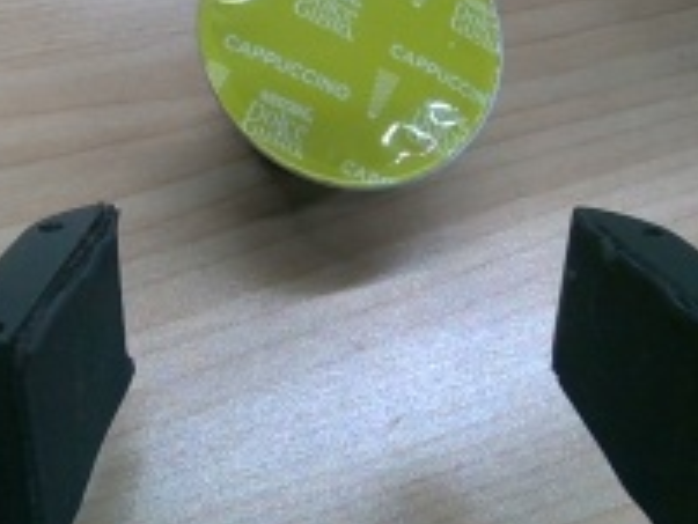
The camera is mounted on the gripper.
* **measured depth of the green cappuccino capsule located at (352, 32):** 13 centimeters.
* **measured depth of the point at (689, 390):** 8 centimeters.
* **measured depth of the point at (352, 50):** 13 centimeters.
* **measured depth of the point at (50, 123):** 15 centimeters.
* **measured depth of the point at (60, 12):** 16 centimeters.
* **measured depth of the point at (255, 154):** 15 centimeters.
